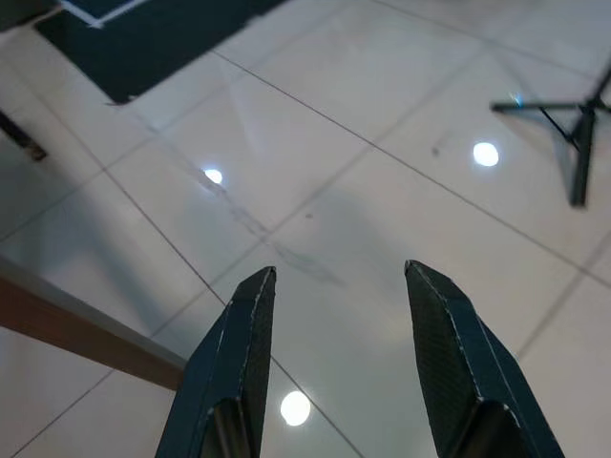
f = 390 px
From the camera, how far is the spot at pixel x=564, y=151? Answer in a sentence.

The spot at pixel x=564, y=151 appears at a camera distance of 91.6 centimetres.

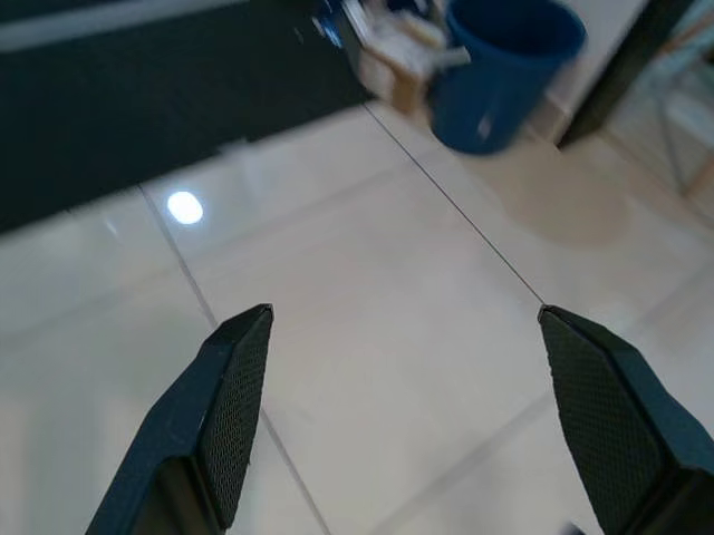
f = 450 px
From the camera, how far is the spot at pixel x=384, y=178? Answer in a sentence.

The spot at pixel x=384, y=178 appears at a camera distance of 97.0 centimetres.

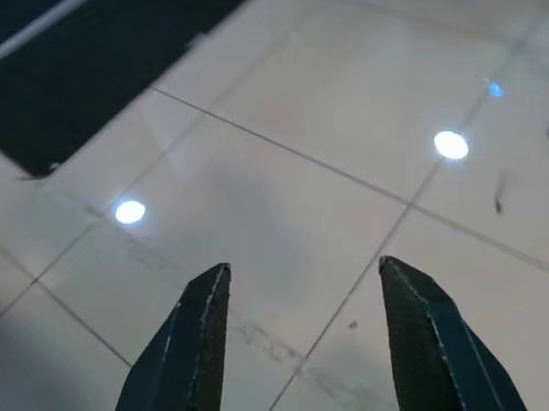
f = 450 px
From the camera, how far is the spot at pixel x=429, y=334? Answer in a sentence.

The spot at pixel x=429, y=334 appears at a camera distance of 8.0 centimetres.

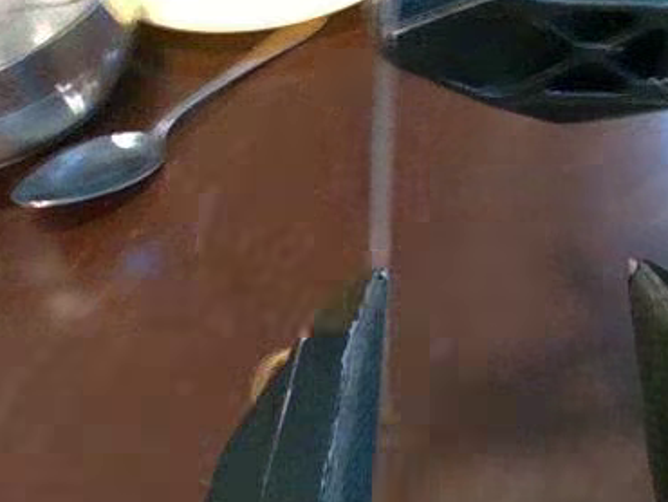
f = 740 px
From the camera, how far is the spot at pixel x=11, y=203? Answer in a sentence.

The spot at pixel x=11, y=203 appears at a camera distance of 32.5 centimetres.

